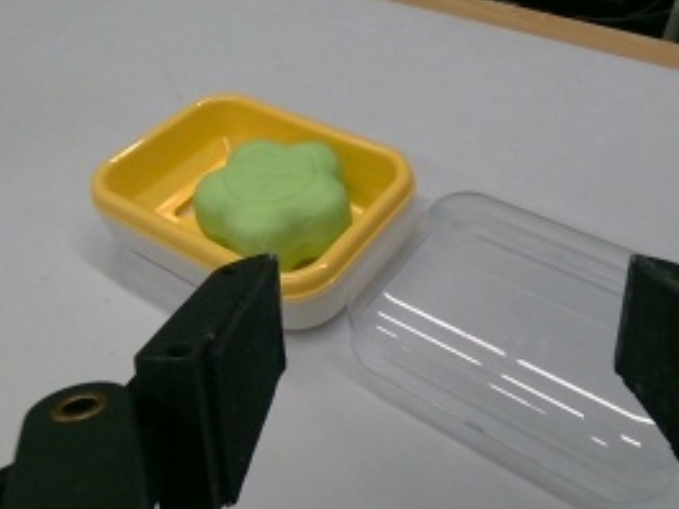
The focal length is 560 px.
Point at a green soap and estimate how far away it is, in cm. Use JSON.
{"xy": [273, 201], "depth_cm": 21.7}
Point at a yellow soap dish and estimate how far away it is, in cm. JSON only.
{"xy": [147, 178], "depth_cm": 26.8}
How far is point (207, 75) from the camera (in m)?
0.371
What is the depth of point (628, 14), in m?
1.723
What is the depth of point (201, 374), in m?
0.067
